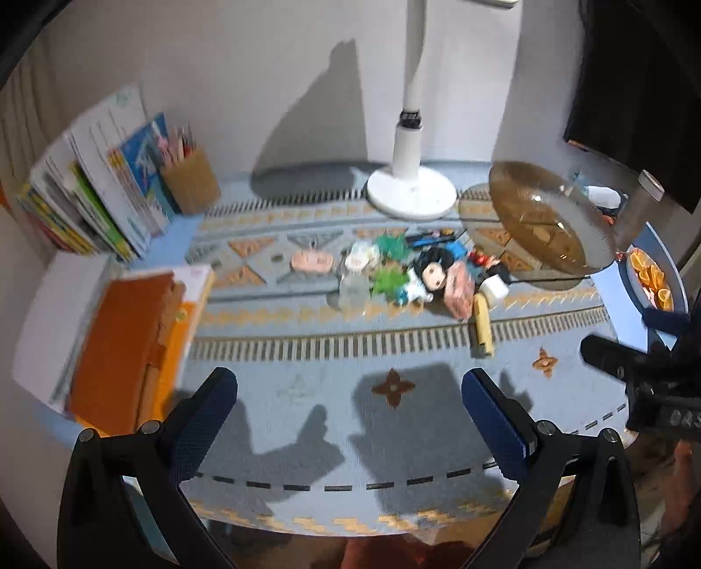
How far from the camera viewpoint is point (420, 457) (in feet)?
0.742

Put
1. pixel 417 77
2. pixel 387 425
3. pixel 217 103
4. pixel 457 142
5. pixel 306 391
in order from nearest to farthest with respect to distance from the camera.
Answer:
pixel 387 425 → pixel 306 391 → pixel 417 77 → pixel 217 103 → pixel 457 142

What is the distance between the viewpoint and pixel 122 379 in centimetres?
23.4

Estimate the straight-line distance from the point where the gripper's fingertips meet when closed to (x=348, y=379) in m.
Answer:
0.160

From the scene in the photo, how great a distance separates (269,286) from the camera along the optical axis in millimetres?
353

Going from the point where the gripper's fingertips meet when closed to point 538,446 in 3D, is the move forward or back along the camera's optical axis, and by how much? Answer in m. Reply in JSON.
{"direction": "back", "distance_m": 0.074}

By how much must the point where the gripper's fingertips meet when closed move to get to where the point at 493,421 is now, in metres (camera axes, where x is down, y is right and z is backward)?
(0.011, 0.052, 0.053)

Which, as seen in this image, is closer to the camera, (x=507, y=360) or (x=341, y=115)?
(x=507, y=360)

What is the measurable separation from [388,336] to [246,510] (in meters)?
0.256

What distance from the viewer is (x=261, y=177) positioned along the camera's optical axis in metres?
0.508

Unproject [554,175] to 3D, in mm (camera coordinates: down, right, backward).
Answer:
(-239, 423, -391)

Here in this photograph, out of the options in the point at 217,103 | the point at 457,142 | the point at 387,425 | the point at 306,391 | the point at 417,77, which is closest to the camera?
the point at 387,425

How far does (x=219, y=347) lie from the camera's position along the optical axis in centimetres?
30.4

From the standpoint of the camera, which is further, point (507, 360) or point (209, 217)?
point (209, 217)

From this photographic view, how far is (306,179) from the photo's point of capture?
0.492 metres

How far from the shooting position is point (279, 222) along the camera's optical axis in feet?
1.394

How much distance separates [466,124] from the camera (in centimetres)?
41.7

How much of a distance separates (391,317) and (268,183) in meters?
0.370

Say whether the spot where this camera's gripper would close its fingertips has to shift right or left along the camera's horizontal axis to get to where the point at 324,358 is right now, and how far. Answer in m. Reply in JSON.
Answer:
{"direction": "left", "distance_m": 0.026}

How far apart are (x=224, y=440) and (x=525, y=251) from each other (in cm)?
50.1

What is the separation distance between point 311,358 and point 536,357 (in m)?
0.281

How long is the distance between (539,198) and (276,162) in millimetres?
557

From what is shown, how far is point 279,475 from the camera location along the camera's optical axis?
0.220m

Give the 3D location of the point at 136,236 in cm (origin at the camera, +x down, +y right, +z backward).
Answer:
(-10.3, -38.9, -37.7)

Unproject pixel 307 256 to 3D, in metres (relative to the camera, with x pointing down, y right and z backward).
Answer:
(-0.049, -0.055, -0.365)

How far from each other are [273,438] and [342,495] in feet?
0.305
